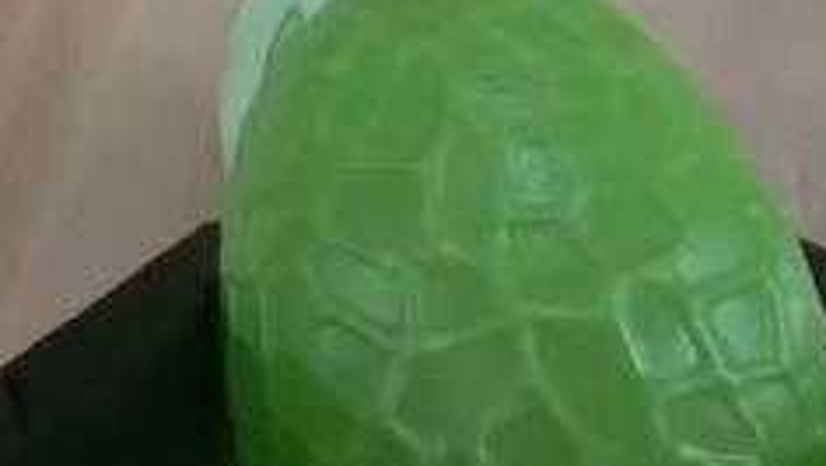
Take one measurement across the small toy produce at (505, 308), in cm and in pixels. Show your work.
Physical span ≈ 4.2 cm
Opposite edges: (229, 308), (820, 308)
Apparent span = 820 - 229 = 591 px
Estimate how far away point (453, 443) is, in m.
0.072
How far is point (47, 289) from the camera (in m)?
0.116
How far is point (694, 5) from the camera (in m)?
0.125
